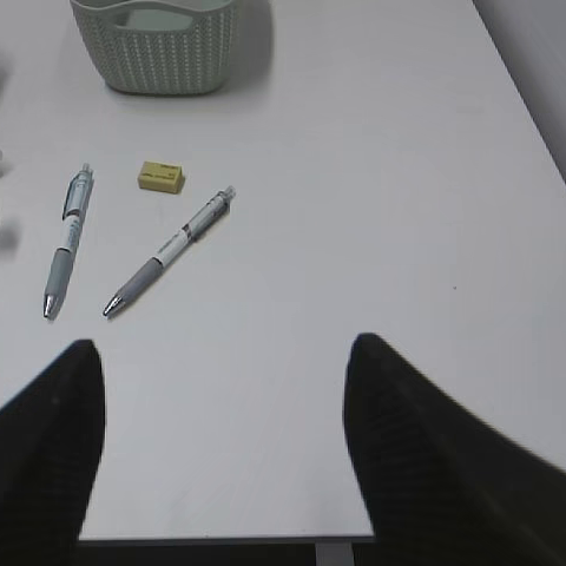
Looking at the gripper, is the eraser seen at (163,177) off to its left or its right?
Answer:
left
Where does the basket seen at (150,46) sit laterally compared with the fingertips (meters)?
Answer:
left 0.056 meters
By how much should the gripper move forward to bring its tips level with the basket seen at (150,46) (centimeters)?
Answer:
roughly 42.1 centimeters
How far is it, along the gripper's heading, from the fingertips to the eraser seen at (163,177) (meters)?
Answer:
roughly 0.349 meters
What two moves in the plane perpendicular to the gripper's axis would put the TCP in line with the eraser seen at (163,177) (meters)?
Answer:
left 0.044 meters; down 0.057 meters
